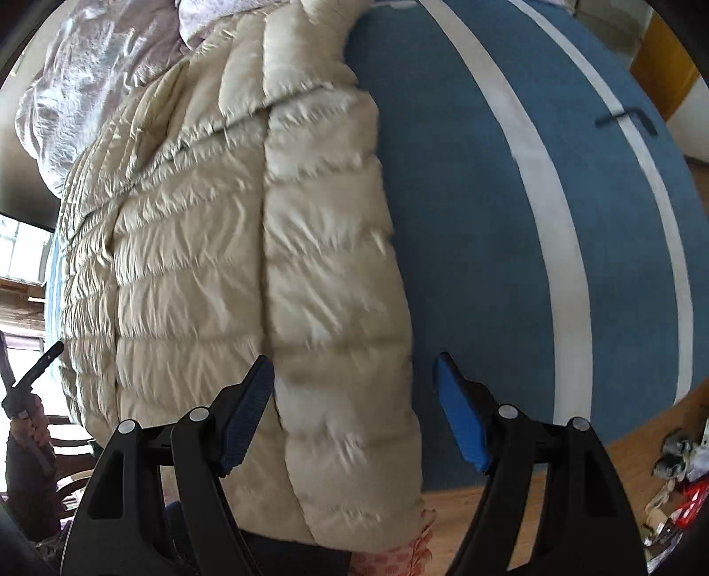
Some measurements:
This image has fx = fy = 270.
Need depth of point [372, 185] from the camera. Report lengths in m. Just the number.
0.150
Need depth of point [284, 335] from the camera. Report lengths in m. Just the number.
0.150
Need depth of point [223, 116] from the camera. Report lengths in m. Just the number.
0.171
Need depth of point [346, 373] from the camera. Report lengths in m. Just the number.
0.135
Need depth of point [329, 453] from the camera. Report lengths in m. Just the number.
0.132
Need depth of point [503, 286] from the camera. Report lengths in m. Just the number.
0.144
